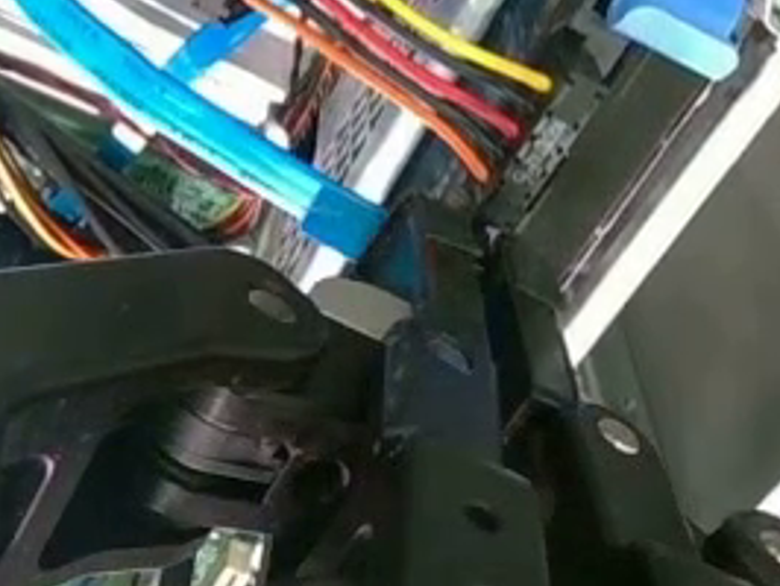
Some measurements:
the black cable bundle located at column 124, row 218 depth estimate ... 26.4 cm.
